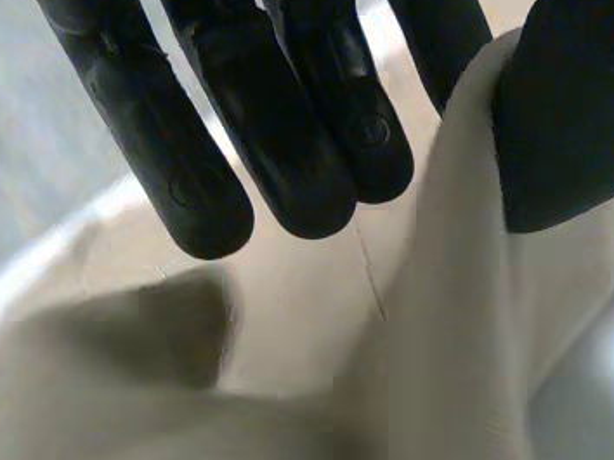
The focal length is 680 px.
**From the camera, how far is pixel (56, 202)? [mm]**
597

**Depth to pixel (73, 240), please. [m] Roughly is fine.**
0.55

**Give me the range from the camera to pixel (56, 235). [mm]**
591

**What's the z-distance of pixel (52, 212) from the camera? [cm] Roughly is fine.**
60

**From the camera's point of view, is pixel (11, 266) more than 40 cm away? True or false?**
True.

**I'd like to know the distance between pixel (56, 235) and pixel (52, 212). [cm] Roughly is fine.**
2

